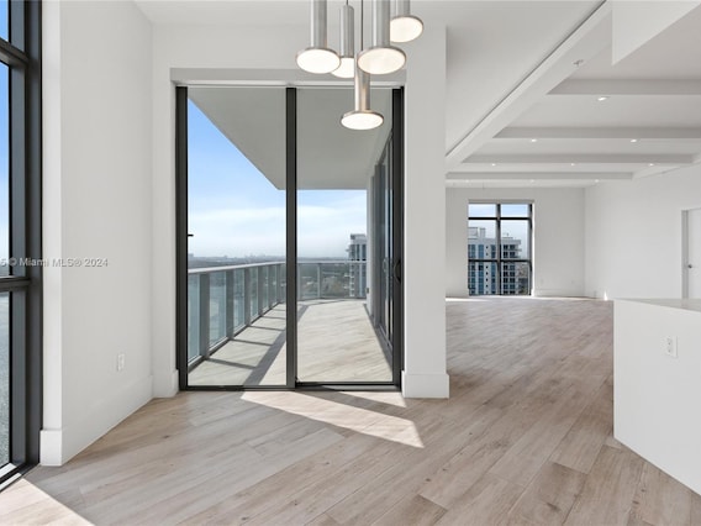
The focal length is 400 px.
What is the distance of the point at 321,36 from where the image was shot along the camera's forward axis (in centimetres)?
133

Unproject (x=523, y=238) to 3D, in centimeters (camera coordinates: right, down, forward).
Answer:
(484, -67, 1117)

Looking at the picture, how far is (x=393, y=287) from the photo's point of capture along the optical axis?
314 centimetres

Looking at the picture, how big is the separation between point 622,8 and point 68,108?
135 inches

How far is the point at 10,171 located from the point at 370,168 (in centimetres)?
231

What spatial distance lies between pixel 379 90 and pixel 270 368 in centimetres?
236

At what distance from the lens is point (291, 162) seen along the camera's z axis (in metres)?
3.06

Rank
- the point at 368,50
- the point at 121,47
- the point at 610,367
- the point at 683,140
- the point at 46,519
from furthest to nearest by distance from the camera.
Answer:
the point at 683,140
the point at 610,367
the point at 121,47
the point at 46,519
the point at 368,50

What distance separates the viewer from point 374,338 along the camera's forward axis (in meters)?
3.42

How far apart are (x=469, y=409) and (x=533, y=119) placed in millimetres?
4393

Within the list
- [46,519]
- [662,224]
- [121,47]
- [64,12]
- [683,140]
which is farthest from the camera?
[662,224]

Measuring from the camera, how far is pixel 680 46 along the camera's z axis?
2.77 m

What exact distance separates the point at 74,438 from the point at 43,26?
2.12 meters

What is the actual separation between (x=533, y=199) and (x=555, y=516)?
10308 mm

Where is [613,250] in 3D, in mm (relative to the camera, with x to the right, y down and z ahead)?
(6286, -309, 9581)

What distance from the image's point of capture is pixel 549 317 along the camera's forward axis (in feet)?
22.7

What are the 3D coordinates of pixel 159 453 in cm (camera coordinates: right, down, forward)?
(-101, 101, 208)

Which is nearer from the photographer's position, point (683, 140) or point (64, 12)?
point (64, 12)

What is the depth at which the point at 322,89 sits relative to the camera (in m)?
3.07

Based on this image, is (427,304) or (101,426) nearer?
(101,426)

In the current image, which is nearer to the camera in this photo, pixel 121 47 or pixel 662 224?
pixel 121 47

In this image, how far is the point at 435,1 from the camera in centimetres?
268

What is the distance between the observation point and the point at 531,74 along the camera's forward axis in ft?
12.5
